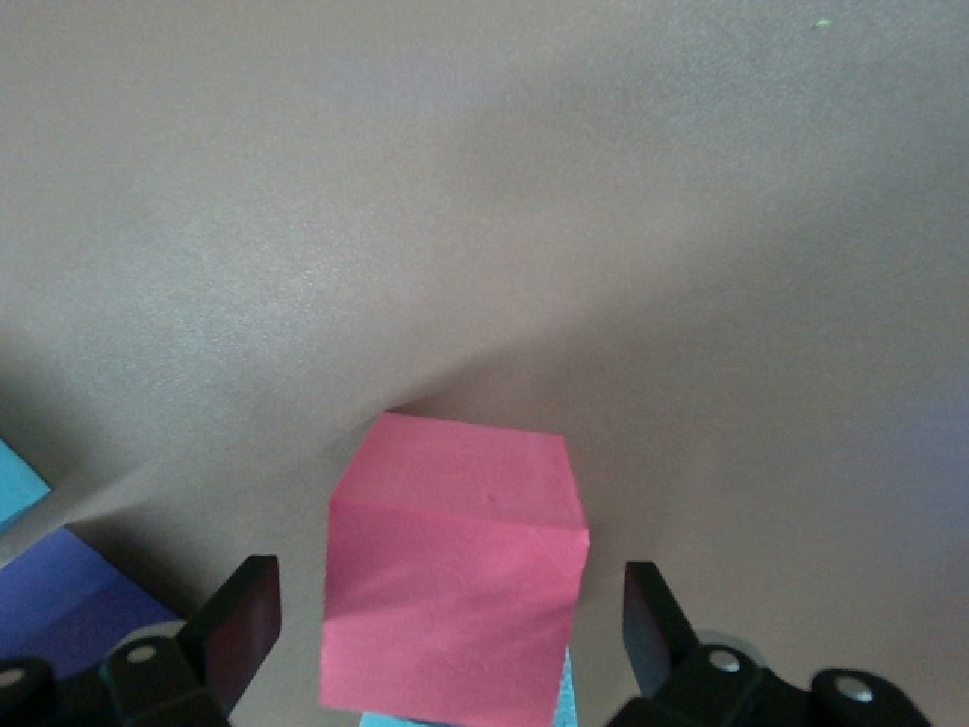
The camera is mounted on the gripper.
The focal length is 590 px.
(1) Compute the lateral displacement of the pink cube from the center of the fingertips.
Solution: 0.3 centimeters to the right to line up with the pink cube.
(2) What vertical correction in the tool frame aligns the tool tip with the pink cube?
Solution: You need 1.6 centimeters up.
